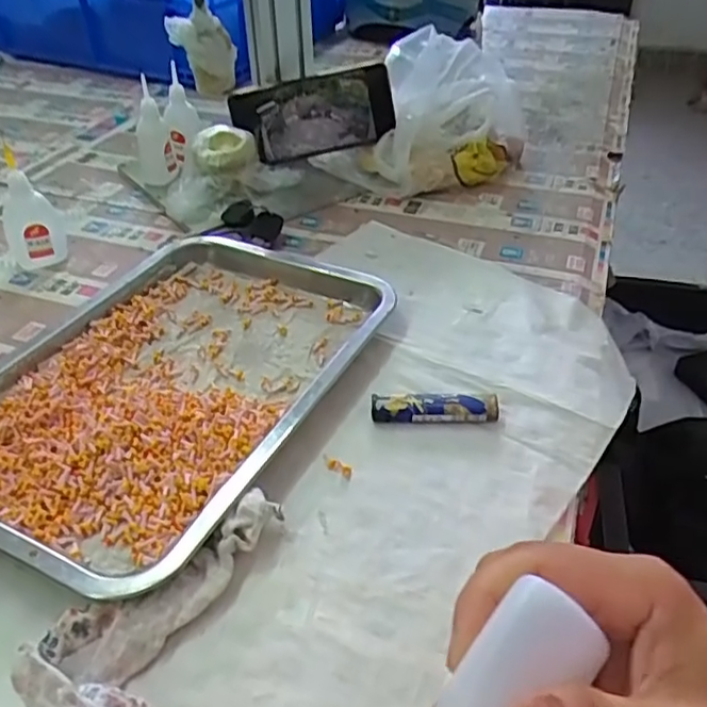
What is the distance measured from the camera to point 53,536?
1.196 feet

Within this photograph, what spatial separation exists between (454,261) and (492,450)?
0.220 metres

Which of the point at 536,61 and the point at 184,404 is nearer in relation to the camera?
the point at 184,404

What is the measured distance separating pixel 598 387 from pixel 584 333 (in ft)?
0.203

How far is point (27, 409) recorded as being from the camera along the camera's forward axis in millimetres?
431

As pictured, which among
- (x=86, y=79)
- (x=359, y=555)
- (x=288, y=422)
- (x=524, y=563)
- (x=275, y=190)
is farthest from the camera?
(x=86, y=79)

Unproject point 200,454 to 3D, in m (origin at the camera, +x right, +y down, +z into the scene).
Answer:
(-0.090, 0.059, 0.402)

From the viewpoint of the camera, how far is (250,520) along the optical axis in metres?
0.357

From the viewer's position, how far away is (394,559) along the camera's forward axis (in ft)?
1.181

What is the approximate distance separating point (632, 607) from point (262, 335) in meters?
0.348

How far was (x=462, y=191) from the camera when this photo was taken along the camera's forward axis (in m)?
0.687

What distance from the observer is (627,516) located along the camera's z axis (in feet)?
1.968

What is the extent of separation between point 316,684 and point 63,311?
365 mm

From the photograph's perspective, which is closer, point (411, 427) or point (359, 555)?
point (359, 555)

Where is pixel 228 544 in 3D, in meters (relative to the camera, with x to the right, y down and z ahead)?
(-0.064, 0.098, 0.351)

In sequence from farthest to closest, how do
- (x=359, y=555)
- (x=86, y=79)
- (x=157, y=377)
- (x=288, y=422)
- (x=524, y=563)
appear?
(x=86, y=79), (x=157, y=377), (x=288, y=422), (x=359, y=555), (x=524, y=563)

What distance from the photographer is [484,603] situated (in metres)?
0.210

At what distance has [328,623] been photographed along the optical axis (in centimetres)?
33.2

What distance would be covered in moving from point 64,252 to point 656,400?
25.48 inches

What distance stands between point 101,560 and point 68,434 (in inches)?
3.59

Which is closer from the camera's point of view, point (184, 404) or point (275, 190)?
point (184, 404)

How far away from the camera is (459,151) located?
2.248 ft

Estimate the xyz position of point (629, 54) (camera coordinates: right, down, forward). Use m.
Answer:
(0.429, -0.464, 1.060)
